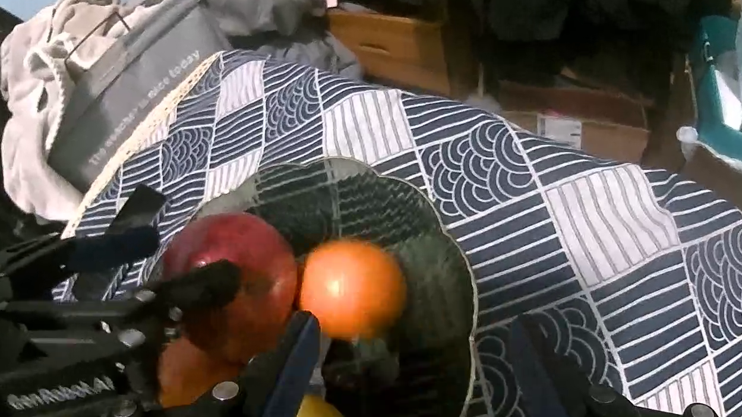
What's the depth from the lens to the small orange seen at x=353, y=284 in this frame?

About 18.0 centimetres

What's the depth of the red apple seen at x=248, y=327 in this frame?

About 15.4 centimetres

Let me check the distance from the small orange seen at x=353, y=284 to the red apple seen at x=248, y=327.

About 5.7 centimetres

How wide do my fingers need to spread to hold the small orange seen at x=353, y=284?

About 5.7 centimetres

